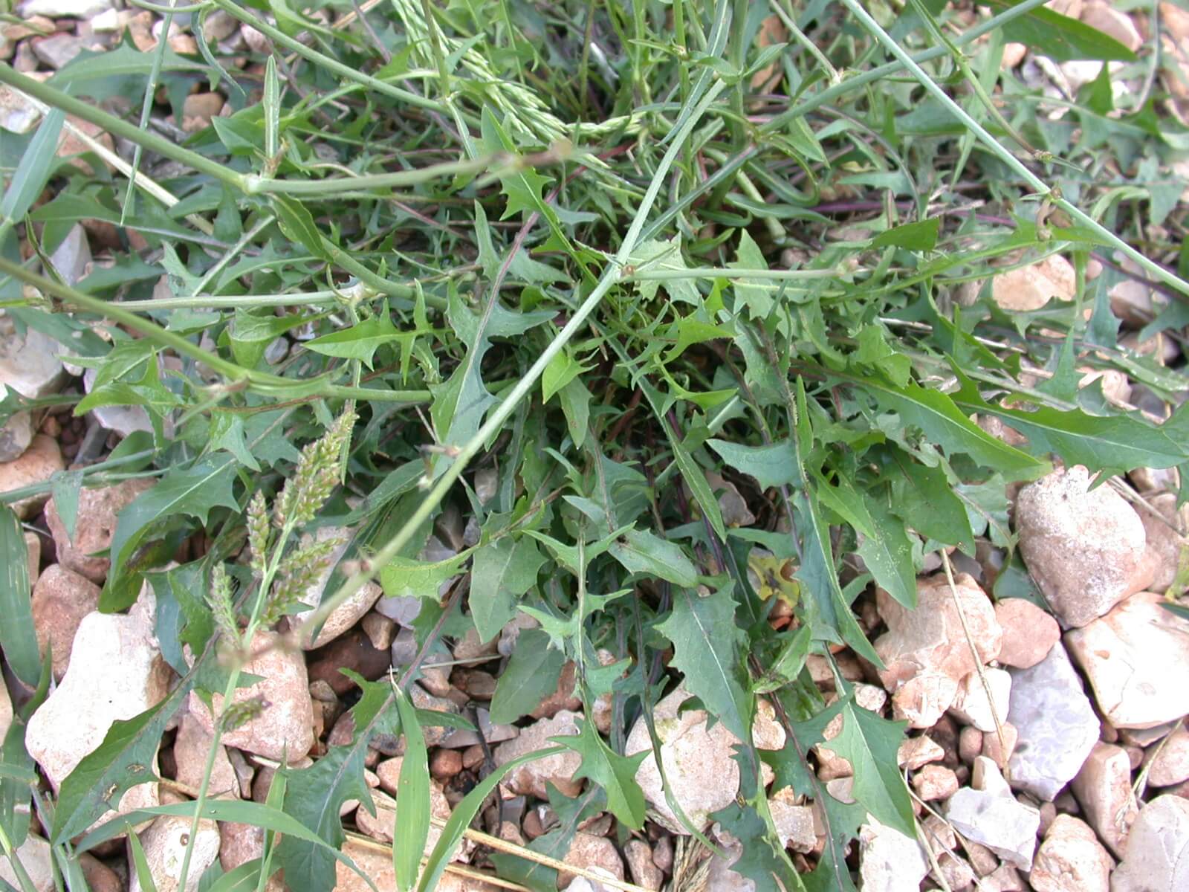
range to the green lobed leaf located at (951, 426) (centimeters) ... 24.9
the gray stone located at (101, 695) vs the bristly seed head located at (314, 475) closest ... bristly seed head
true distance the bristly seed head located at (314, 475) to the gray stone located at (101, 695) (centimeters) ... 12.3
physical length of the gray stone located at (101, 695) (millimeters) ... 51
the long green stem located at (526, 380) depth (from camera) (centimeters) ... 22.1
